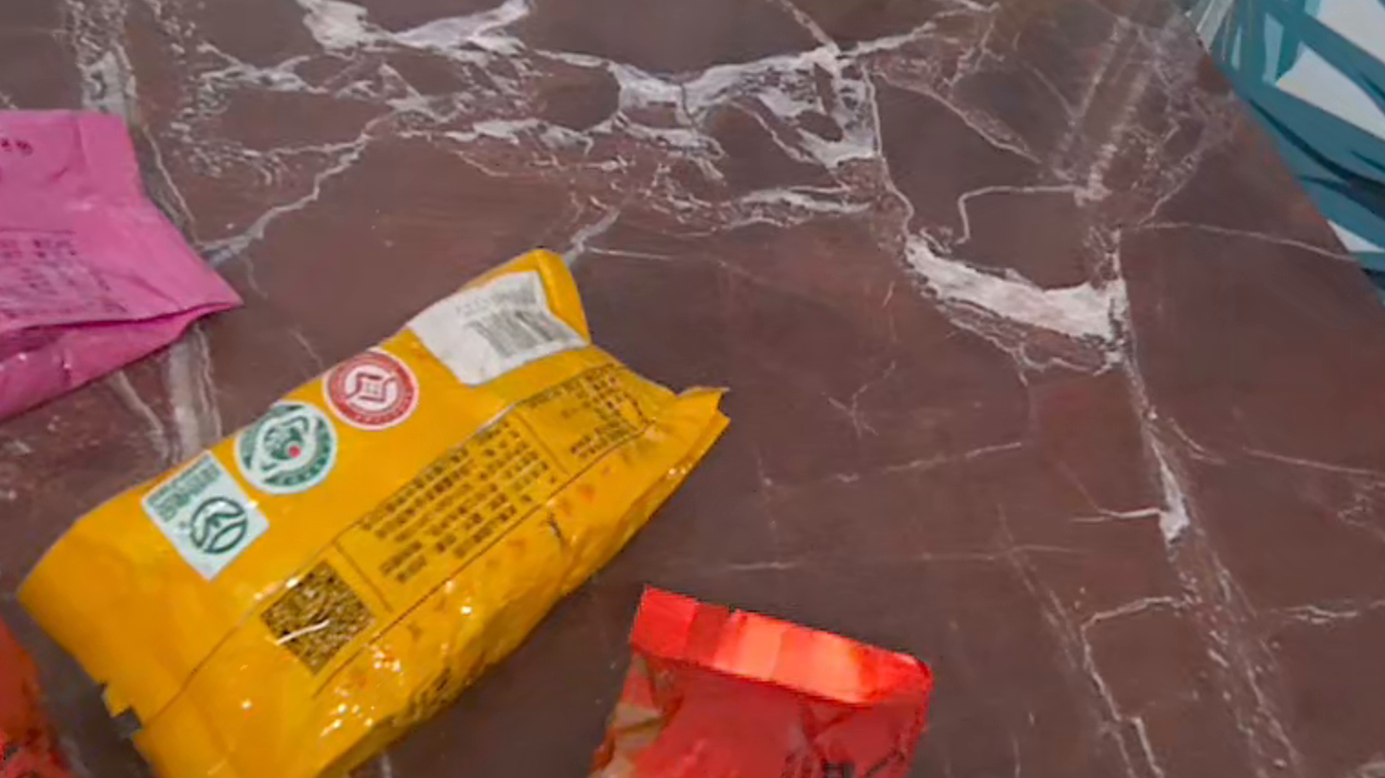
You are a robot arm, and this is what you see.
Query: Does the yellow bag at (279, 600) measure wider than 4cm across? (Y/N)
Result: Y
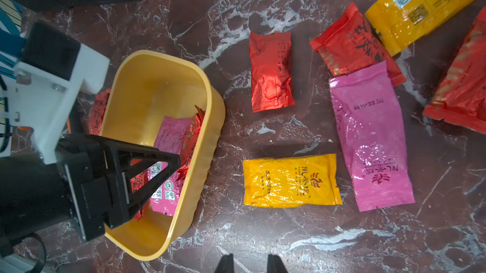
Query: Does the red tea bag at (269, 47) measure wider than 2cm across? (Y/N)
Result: Y
